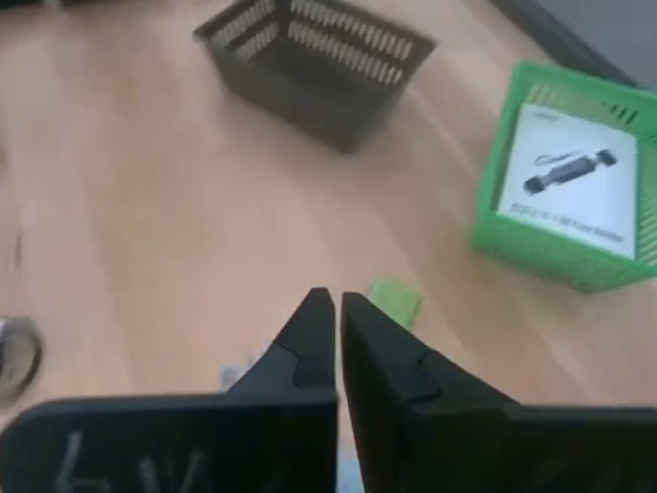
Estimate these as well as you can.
quick check: the point at (93, 384) or the point at (86, 76) closer to cam?
the point at (93, 384)

Estimate depth: the point at (299, 197). Round it.
approx. 33 centimeters

How far is the point at (529, 380) from where the picture was taken? Round it.
approx. 27 centimeters

Give me the depth of the point at (137, 23). Round it.
approx. 42 centimeters

In this photo, does the point at (372, 206) lie less than 20 centimeters from the point the shot was taken from? (yes/no)
no

Tell me the distance between the camera and the point at (557, 247). Round it.
approx. 27 centimeters

